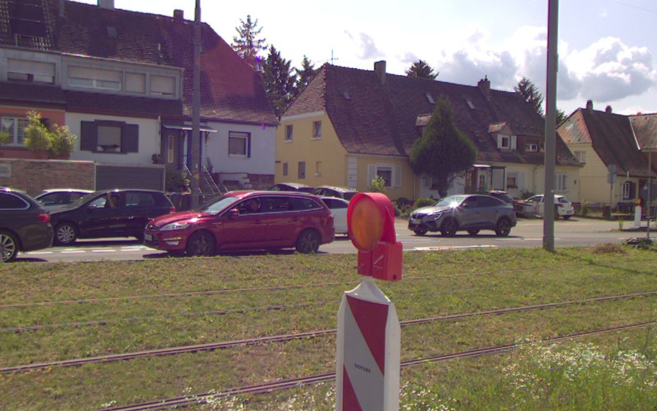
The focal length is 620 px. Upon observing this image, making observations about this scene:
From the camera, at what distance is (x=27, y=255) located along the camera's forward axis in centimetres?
1223

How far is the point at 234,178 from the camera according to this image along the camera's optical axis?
101 ft

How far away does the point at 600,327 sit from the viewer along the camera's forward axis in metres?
8.06

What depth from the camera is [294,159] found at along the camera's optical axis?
42.1 m

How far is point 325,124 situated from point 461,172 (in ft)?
36.3

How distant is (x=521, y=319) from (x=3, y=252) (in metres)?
9.15

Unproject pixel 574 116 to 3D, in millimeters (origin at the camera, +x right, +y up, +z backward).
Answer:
(22263, 7865, -59221)

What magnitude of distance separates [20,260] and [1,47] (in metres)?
20.5

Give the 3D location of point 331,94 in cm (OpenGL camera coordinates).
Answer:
(9, 689, -4038)

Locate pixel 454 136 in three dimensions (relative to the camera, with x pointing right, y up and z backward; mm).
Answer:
(7563, 4055, -38799)

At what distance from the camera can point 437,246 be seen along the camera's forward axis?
53.8ft

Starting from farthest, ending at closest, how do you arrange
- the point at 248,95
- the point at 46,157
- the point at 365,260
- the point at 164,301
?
the point at 248,95, the point at 46,157, the point at 164,301, the point at 365,260

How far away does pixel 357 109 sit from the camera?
135 ft

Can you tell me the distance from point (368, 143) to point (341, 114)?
2511 mm

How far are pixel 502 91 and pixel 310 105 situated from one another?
20533 mm

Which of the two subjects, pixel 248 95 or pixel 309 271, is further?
pixel 248 95

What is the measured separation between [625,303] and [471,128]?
126 ft

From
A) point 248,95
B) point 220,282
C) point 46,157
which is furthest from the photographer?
point 248,95

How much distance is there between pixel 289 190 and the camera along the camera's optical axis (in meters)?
15.3

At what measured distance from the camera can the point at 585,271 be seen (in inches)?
530

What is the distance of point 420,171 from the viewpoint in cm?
3955

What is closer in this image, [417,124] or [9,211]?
[9,211]

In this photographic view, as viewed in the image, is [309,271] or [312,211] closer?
[309,271]
